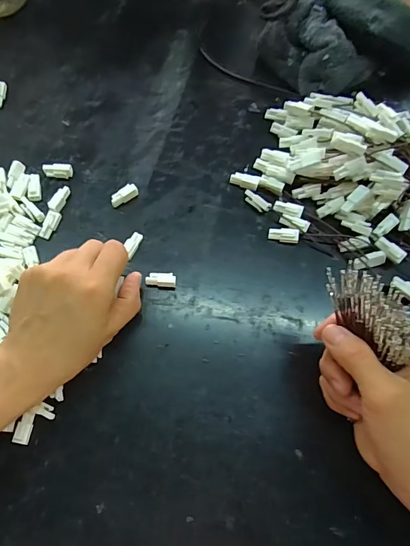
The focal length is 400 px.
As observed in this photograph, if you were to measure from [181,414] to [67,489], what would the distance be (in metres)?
0.100

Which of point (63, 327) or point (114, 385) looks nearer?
point (63, 327)

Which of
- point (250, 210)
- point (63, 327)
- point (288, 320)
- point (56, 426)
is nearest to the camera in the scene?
point (63, 327)

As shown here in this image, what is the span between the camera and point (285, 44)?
1.364ft

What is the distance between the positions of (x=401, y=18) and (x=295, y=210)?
0.184 meters

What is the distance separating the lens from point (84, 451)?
0.913 feet

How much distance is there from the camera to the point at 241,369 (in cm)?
31.0

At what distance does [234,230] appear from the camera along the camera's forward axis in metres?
0.359

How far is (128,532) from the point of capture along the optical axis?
260mm

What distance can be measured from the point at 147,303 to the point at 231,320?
0.071 meters

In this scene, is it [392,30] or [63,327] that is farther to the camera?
[392,30]

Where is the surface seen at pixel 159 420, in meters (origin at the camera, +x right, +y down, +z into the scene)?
(-0.035, 0.113, 0.291)

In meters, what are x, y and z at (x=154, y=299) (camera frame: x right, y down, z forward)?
(-0.043, 0.023, 0.330)

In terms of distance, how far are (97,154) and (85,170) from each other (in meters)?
0.021

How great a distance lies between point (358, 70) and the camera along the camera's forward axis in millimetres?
398

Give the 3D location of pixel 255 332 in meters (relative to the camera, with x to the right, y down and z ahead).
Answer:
(0.041, 0.050, 0.324)

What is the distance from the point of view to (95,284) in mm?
263

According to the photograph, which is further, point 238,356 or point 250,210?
point 250,210

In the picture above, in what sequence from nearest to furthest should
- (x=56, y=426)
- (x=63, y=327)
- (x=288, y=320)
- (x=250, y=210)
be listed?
(x=63, y=327)
(x=56, y=426)
(x=288, y=320)
(x=250, y=210)

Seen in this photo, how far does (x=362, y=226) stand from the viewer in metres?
0.355

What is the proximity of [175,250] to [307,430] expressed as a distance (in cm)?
18.1

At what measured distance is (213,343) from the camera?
0.318 meters

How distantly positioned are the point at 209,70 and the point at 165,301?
24.6cm
